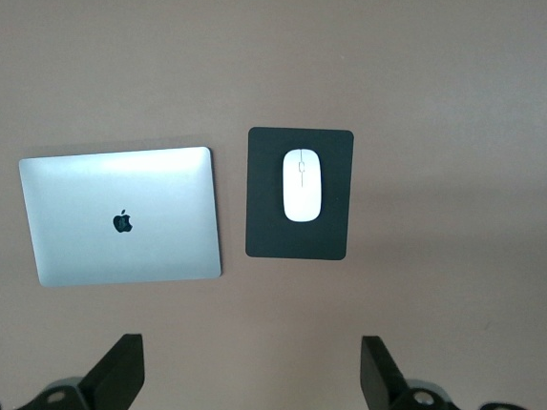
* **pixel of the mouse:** (301,184)
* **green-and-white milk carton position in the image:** Can't see any green-and-white milk carton.
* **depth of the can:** No can in this image.
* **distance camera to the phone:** Not in frame.
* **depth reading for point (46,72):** 0.569m.
